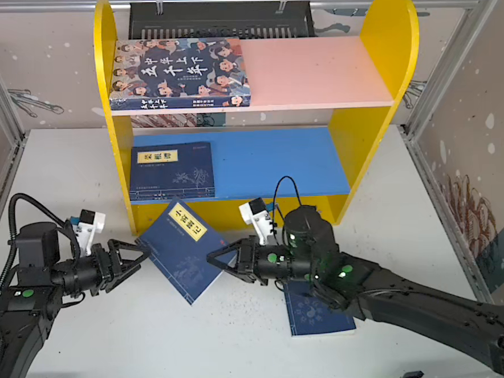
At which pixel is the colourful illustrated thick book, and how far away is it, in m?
(150, 73), 0.723 m
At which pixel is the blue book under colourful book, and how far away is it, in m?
(165, 171), 0.928 m
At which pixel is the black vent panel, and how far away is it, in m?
(176, 20), 0.955 m
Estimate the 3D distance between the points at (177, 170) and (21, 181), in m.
0.475
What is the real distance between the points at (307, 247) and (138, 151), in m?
0.474
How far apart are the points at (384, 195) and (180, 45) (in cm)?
67.7
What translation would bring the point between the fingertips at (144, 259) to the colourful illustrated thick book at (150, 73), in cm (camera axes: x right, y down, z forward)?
1.6, -33.5, -5.0
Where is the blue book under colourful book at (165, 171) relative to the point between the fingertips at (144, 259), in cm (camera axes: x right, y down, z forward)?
2.9, -16.1, 15.6
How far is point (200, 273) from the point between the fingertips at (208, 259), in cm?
2.9
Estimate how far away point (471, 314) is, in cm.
48.6
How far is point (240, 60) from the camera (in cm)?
75.4
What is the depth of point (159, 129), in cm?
124.9
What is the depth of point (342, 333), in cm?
84.6
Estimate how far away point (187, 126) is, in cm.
125.2
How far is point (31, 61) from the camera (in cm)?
108.2
